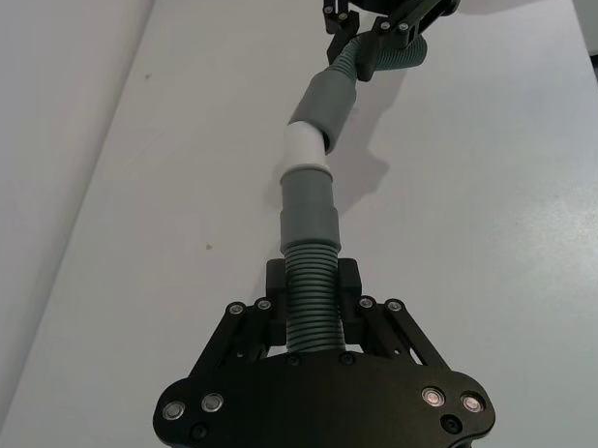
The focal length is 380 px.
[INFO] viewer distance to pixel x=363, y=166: 33.9 centimetres.
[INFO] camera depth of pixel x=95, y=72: 47.2 centimetres.
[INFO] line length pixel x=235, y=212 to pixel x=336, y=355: 26.5 centimetres.
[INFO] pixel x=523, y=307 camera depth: 26.1 centimetres.
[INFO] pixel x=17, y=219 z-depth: 37.0 centimetres.
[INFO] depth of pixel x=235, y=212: 35.4 centimetres.
